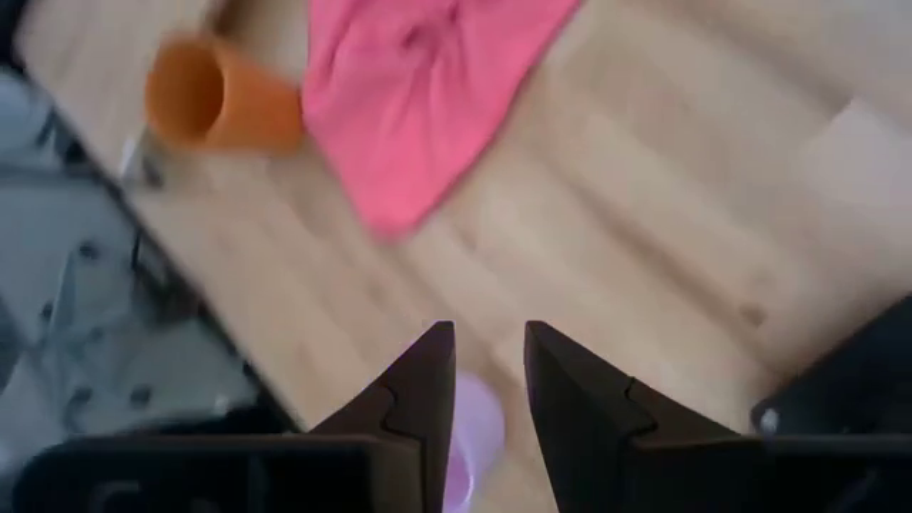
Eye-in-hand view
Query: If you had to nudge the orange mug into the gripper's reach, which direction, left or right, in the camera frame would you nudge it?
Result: right
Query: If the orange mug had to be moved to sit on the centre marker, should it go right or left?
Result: right
